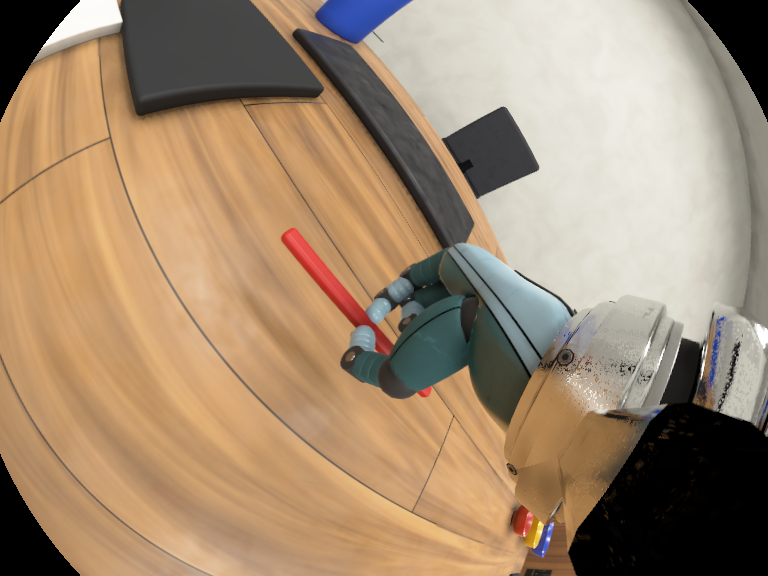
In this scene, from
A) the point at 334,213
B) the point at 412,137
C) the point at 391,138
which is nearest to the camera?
the point at 334,213

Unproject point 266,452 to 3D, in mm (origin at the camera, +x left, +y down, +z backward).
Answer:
(78, 110, -131)

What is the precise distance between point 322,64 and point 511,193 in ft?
7.982

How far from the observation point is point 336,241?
23.3 cm

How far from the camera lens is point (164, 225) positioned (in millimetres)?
119

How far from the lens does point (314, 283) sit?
202mm

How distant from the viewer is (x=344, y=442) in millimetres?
176

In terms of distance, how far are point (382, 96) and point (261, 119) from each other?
11.33 inches

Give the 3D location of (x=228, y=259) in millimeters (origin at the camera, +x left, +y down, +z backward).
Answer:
(108, -20, -152)

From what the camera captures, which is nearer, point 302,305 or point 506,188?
point 302,305

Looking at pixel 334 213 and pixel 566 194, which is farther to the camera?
pixel 566 194

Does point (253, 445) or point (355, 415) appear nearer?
point (253, 445)

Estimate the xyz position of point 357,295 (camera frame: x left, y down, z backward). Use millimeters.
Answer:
(25, 7, -234)

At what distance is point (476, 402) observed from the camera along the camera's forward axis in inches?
13.85

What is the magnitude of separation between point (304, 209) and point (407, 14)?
3043 millimetres

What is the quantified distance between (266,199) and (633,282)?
11.172 feet

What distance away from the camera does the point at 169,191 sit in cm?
12.4

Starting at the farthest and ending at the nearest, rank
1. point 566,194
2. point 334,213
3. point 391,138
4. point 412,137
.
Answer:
point 566,194 > point 412,137 > point 391,138 > point 334,213

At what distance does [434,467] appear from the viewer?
0.794ft

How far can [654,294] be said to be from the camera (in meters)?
1.752

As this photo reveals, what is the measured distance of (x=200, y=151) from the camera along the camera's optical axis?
14.5cm

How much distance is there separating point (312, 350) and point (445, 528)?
1.015 feet

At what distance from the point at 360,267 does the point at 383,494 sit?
226mm
